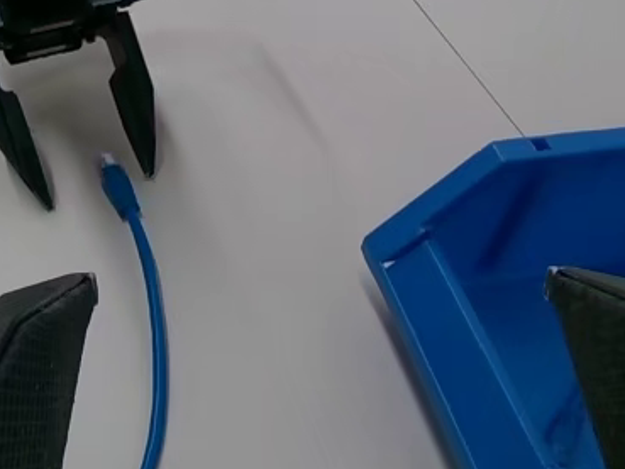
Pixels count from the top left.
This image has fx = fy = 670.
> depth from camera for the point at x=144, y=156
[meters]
0.307 m
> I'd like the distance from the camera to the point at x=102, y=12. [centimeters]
28.9 cm
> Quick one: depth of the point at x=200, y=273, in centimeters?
28.4 cm
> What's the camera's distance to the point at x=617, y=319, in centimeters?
8.7 cm
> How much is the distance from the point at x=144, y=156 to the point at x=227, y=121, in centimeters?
5.6 cm
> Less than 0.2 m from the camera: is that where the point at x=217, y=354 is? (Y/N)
N
